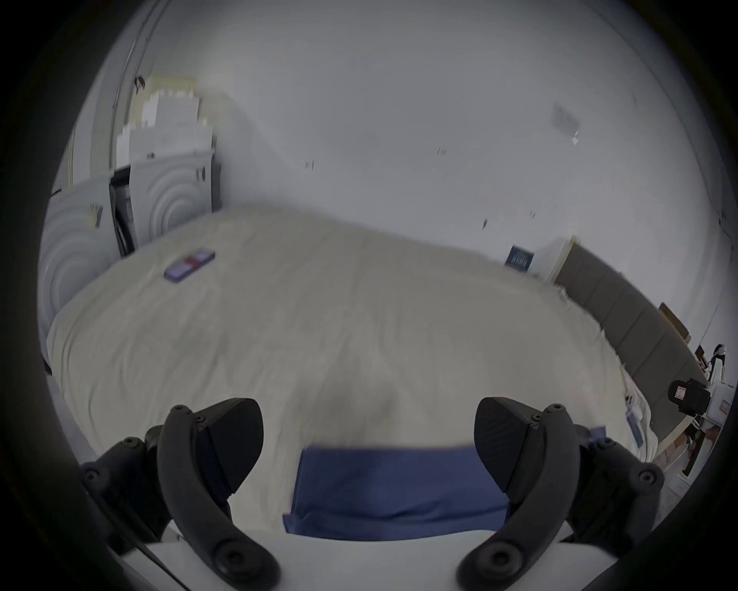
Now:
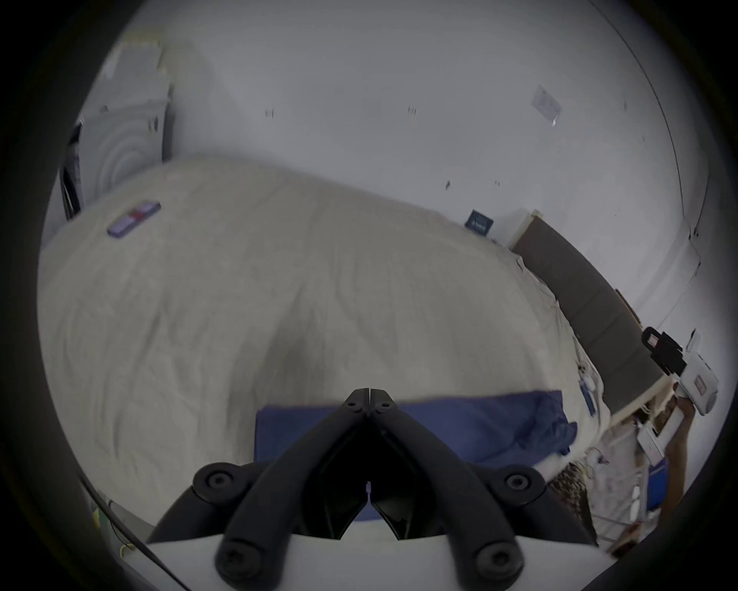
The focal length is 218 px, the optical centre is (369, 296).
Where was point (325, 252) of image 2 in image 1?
[370, 304]
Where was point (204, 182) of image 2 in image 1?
[253, 234]
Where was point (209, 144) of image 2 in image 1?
[255, 196]
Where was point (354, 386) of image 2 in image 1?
[395, 431]
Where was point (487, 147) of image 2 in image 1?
[518, 180]
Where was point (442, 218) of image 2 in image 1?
[483, 258]
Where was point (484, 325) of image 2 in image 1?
[526, 366]
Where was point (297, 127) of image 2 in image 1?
[337, 178]
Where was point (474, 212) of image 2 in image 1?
[514, 248]
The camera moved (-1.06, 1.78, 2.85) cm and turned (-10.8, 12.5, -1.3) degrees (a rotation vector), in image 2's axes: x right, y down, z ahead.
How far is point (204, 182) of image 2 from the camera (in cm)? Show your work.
Same point in image 1: (253, 234)
Lens distortion: too large to triangulate
Depth by eye ~ 52.1 cm
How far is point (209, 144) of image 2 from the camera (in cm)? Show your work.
Same point in image 1: (255, 196)
Lens distortion: too large to triangulate
Depth by eye ~ 75.6 cm
